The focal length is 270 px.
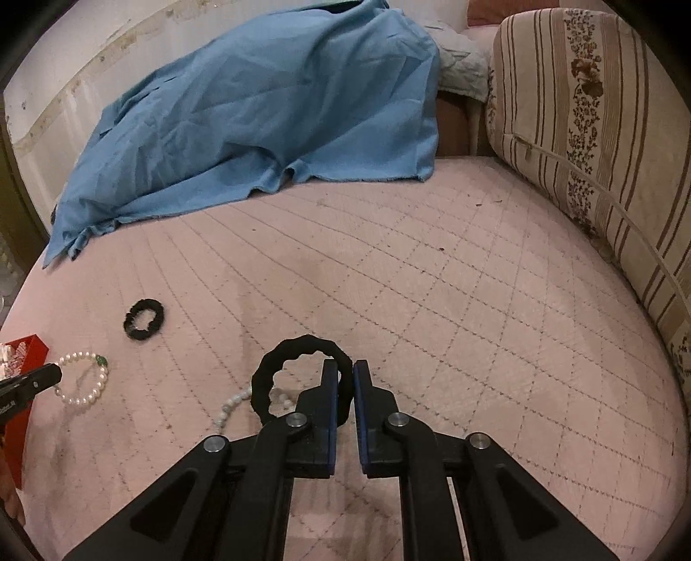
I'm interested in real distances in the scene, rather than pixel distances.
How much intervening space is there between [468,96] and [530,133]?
0.525ft

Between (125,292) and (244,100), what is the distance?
13.39 inches

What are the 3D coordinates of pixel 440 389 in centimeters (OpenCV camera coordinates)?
(6.3, 5.8, 15.4)

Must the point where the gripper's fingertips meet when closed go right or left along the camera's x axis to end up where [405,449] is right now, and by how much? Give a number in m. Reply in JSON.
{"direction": "right", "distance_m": 0.017}

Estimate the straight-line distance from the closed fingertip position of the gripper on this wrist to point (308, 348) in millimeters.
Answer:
21

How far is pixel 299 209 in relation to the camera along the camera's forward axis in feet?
1.059

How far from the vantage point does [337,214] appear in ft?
0.998

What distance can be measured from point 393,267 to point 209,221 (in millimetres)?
276

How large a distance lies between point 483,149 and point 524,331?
0.463 meters

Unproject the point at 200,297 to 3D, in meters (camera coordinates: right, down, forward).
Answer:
(-0.139, 0.000, 0.237)

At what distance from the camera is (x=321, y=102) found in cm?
34.6

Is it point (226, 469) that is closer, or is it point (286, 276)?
point (226, 469)

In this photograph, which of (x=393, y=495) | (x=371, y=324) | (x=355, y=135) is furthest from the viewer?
(x=355, y=135)

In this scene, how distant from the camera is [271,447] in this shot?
2.40 inches

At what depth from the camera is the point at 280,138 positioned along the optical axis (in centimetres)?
37.2

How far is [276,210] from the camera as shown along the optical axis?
1.087ft

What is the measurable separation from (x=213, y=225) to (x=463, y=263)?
12.53 inches

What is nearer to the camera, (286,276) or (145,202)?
(286,276)

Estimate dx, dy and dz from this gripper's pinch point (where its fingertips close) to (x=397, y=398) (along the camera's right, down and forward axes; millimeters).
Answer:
(34, 26, 25)

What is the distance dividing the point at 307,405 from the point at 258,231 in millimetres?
262

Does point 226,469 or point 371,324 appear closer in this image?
point 226,469

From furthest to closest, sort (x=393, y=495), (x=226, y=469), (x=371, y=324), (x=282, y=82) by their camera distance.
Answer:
1. (x=282, y=82)
2. (x=371, y=324)
3. (x=393, y=495)
4. (x=226, y=469)

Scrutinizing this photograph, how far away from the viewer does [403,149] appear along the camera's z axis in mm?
366

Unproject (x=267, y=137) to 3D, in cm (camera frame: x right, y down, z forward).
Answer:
(-12.0, -26.2, 36.4)

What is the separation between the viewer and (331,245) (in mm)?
264

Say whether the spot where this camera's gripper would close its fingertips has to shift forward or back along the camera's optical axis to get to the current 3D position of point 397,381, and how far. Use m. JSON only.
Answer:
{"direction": "forward", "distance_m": 0.033}

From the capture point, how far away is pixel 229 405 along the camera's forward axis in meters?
0.160
